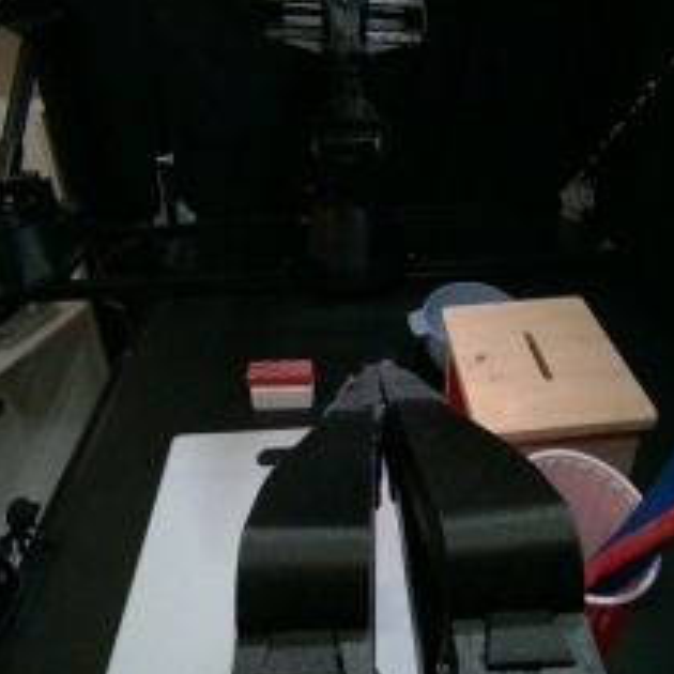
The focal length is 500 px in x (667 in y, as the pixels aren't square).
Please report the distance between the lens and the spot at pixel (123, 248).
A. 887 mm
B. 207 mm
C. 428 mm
A.
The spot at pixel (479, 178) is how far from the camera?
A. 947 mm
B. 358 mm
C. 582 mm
A.
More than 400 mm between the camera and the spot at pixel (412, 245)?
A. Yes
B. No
A.
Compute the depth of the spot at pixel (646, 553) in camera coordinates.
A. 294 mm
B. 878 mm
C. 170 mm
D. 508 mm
A.
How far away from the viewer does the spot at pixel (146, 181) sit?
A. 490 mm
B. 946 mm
B.
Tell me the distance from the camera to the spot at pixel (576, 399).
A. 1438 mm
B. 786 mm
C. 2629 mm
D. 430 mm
D.
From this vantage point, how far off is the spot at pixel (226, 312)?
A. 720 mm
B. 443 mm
A.
